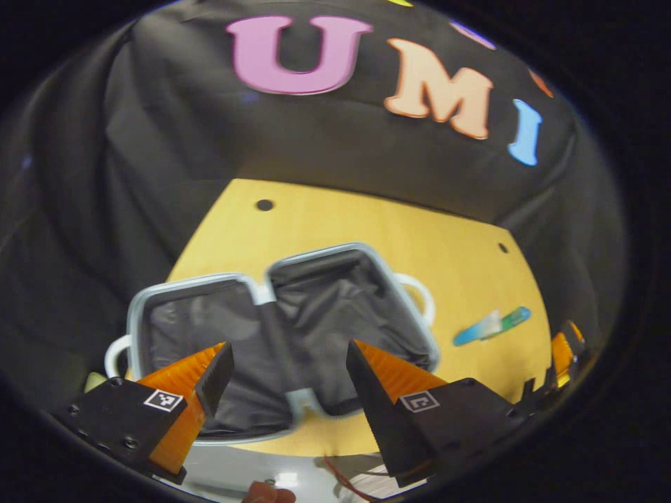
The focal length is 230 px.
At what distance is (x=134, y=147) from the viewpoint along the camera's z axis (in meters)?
0.417

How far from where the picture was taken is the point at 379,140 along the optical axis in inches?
20.68

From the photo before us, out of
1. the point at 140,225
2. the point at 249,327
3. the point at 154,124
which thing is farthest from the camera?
the point at 140,225

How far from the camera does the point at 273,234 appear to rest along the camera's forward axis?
50.8 centimetres

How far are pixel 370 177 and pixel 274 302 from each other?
0.508 meters

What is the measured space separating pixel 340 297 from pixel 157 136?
2.417ft

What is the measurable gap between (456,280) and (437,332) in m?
0.190

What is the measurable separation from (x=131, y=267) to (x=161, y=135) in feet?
1.892

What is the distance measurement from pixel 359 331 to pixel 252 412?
9.05 inches

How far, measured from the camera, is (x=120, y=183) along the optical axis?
0.456 m

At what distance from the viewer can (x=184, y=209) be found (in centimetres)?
68.2

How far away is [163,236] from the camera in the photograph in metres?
0.728

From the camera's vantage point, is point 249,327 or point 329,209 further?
point 329,209

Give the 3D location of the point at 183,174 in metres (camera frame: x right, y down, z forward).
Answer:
(-0.490, -0.303, 0.576)

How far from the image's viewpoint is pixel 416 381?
89 mm

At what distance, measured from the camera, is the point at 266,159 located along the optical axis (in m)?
0.575

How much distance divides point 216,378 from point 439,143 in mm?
710

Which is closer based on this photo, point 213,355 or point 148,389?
point 148,389

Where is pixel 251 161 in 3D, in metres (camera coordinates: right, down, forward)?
(-0.236, -0.307, 0.575)

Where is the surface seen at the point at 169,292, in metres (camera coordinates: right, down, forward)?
(-0.263, 0.076, 0.280)

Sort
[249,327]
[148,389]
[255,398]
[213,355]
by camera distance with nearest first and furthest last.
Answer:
[148,389]
[213,355]
[255,398]
[249,327]

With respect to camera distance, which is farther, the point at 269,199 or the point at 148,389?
the point at 269,199

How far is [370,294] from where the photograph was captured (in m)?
0.418
